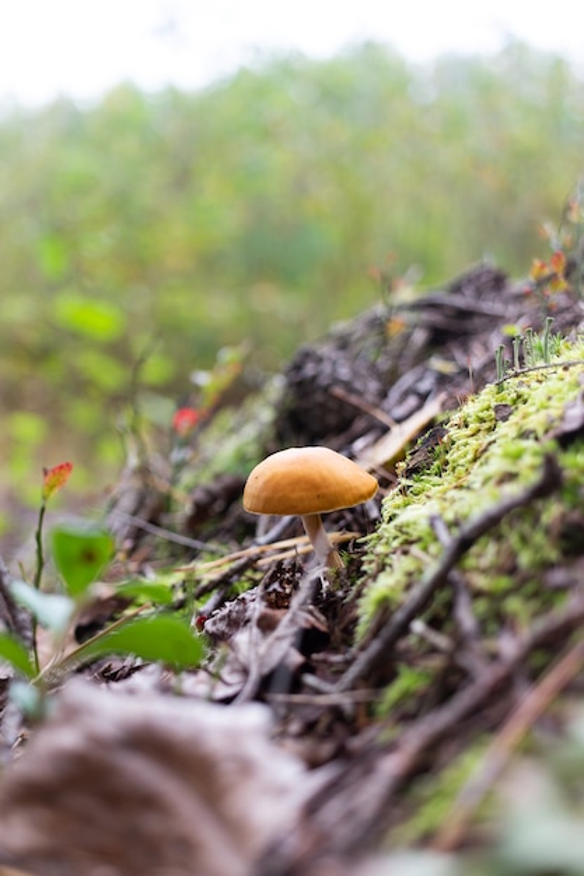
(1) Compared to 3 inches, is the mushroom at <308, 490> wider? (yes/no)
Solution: no
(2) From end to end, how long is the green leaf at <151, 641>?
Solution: 1.1 inches
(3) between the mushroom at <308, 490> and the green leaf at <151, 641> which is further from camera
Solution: the mushroom
